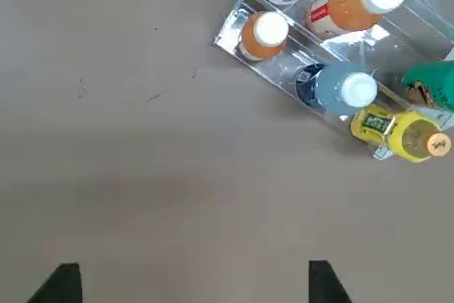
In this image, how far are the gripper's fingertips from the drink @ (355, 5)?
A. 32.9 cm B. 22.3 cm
A
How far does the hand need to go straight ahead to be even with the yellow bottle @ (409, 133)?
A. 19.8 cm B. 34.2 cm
B
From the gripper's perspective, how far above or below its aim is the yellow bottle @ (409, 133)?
0.8 cm up
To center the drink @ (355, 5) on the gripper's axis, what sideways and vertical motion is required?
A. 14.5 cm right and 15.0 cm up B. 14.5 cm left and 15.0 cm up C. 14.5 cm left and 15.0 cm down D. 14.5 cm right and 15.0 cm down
A
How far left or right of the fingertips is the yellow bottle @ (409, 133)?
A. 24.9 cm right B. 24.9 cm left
A
